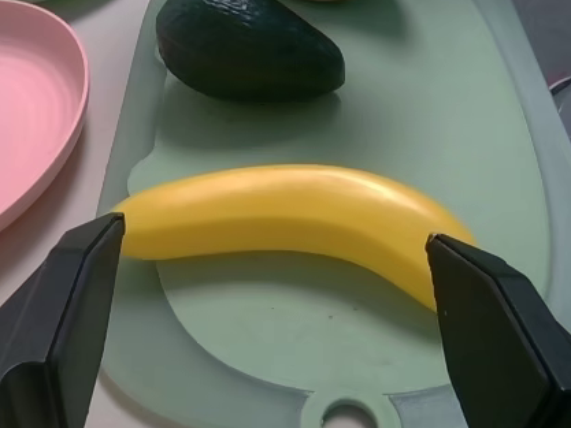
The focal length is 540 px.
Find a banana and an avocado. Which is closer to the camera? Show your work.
Banana: at (359, 218), depth ≈ 18.8 cm
Avocado: at (232, 41), depth ≈ 23.9 cm
Compare the depths: 18.8 < 23.9
Closer: banana
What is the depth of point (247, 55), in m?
0.240
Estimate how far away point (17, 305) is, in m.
0.087
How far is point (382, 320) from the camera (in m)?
0.192
